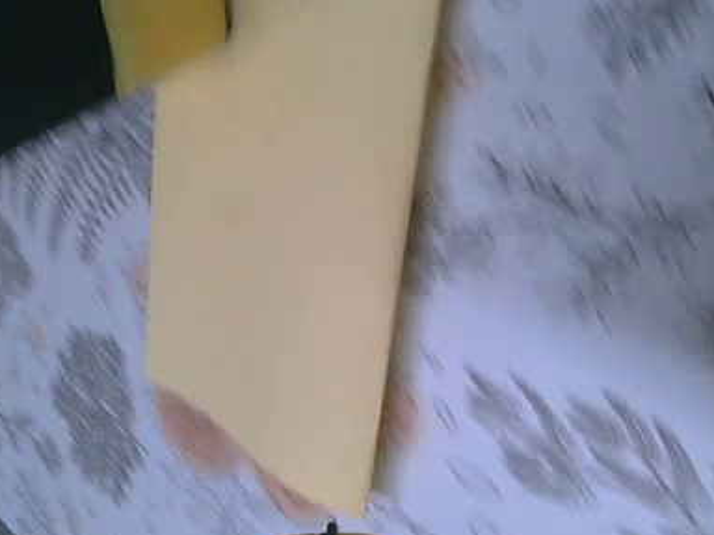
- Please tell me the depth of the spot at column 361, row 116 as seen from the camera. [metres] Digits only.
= 0.164
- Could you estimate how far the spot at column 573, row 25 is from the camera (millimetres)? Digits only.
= 132
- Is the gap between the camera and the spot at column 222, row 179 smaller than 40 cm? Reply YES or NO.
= YES
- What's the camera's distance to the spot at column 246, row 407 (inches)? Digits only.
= 7.8
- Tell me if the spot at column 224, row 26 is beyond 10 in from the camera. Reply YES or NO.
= NO
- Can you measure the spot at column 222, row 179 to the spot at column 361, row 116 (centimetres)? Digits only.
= 4.9
